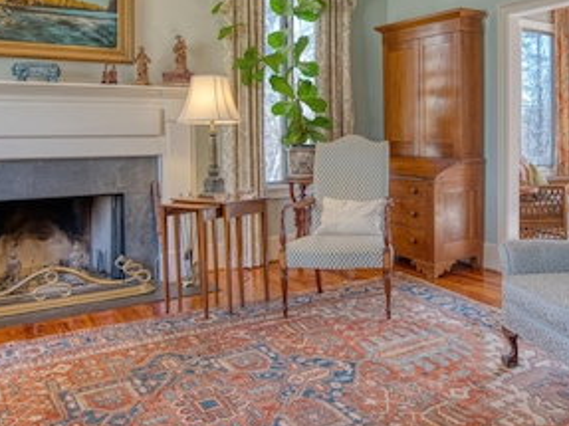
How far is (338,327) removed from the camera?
3.50 m

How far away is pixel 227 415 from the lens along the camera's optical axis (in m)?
2.59

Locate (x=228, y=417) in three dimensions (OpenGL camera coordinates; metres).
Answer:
(-0.19, -0.81, -2.57)

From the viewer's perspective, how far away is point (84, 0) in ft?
15.0

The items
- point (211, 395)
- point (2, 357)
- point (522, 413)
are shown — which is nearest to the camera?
point (522, 413)

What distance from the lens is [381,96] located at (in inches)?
221

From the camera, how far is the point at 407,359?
297 centimetres

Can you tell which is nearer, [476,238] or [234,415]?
[234,415]

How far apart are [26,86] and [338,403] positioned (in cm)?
306

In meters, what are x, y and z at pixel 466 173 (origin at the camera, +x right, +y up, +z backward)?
(1.47, 0.31, -4.48)

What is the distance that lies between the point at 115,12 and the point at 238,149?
4.56 ft

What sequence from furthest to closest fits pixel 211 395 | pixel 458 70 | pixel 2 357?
1. pixel 458 70
2. pixel 2 357
3. pixel 211 395

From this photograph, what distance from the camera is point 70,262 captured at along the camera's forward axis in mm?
4958

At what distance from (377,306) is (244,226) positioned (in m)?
1.65

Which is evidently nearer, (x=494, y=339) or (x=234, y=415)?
(x=234, y=415)

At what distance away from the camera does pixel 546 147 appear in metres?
6.51

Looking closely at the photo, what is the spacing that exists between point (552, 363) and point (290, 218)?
2.88 m

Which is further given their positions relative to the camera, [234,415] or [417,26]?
[417,26]

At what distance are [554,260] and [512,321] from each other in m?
0.35

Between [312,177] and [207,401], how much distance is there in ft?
8.10

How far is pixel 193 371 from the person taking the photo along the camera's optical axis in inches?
121

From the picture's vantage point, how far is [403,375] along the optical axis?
279 cm

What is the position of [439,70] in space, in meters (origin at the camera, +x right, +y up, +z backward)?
(1.30, 1.20, -4.64)
